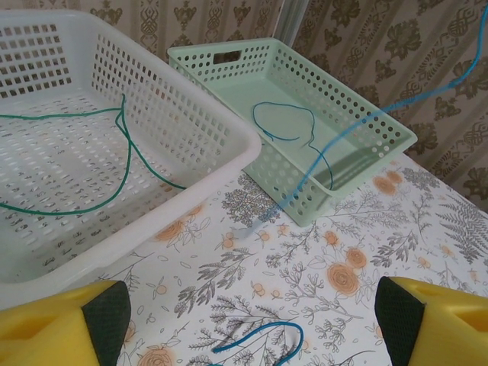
Looking at this photo, which direction (right or left) should the gripper shift to avoid the flower-printed table cover at x=343, y=252? left
Answer right or left: which side of the white perforated plastic basket at x=183, y=115 is the gripper on in the image? right
is the white perforated plastic basket at x=183, y=115 down or up from the flower-printed table cover at x=343, y=252 in the frame up
